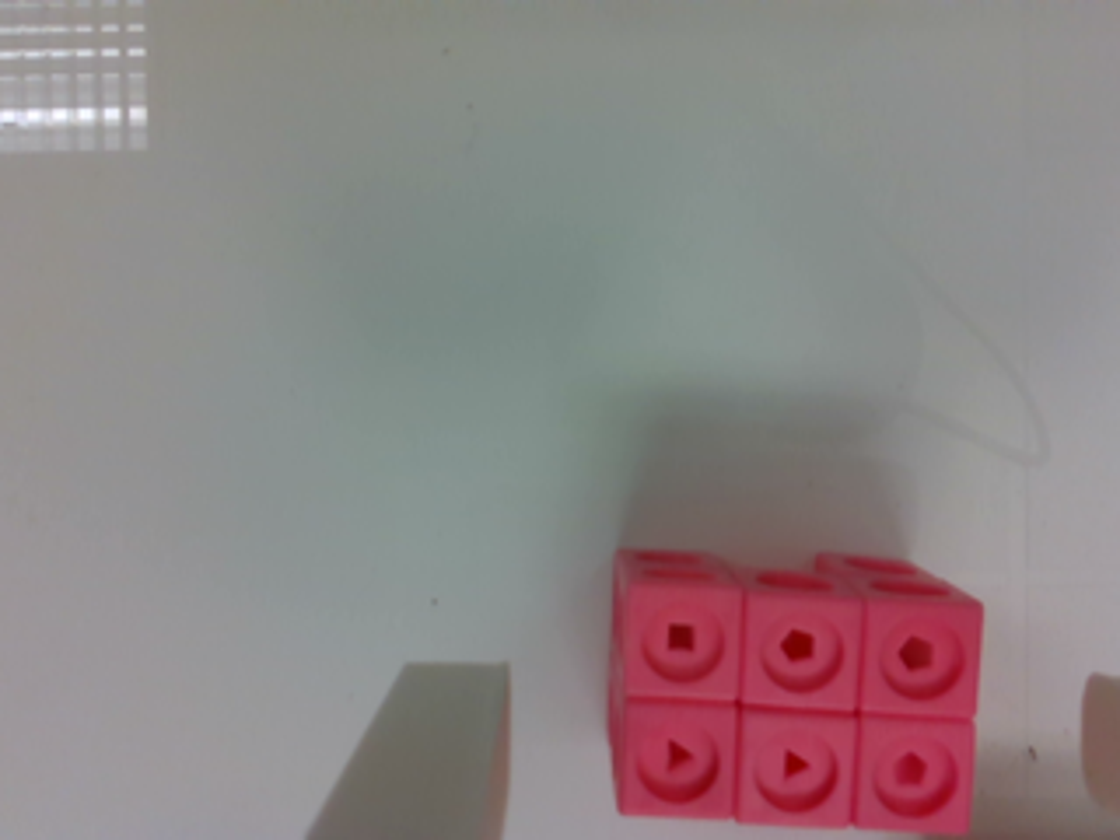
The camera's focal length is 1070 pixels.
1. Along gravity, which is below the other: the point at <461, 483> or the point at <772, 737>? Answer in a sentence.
It's the point at <461, 483>.
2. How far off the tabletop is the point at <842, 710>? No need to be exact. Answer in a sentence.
Its height is 37 mm.
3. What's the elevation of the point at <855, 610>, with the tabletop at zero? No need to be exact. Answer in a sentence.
Its height is 37 mm.
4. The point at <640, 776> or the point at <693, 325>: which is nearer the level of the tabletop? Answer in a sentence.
It's the point at <693, 325>.
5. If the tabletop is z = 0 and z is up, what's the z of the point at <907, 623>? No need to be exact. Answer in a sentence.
It's 37 mm up.
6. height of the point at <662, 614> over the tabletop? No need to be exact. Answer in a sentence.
It's 35 mm up.
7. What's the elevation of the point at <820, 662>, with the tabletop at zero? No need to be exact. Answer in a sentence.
It's 35 mm up.
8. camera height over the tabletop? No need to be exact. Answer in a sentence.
The camera is at 216 mm.
